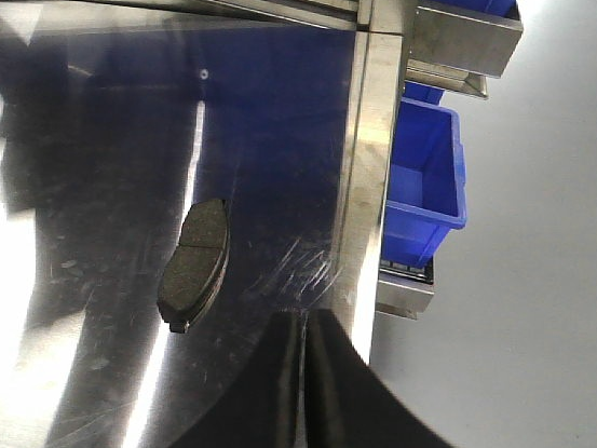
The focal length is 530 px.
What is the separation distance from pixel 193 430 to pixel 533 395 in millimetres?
1238

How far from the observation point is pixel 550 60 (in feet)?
6.71

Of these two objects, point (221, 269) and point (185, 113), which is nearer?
point (221, 269)

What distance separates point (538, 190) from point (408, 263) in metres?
0.67

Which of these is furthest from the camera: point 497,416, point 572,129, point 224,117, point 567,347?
point 572,129

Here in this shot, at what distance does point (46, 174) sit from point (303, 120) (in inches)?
8.90

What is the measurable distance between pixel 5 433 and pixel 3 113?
1.019 feet

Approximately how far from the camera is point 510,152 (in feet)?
5.50

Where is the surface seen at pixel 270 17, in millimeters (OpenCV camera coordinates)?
(-33, -244, 629)

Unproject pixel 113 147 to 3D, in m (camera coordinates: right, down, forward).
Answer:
(-0.160, -0.067, 0.466)

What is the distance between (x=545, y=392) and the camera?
3.786 ft

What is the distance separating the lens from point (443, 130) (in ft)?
4.04

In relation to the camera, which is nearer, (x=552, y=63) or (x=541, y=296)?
(x=541, y=296)

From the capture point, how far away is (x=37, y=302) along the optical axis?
14.05 inches

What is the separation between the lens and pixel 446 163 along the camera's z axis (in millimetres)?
1153

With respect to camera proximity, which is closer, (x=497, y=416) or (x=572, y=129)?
(x=497, y=416)

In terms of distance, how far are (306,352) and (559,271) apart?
4.694 feet

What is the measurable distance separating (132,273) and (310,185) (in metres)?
0.16

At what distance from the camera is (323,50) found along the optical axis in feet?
1.91

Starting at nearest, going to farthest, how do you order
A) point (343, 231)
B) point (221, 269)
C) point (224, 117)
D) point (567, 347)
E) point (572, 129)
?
point (221, 269) < point (343, 231) < point (224, 117) < point (567, 347) < point (572, 129)

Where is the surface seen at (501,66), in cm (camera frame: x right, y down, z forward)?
(25.3, -19.7, 66.4)

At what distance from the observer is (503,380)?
1.17 m

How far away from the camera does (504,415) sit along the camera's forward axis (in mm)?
1122
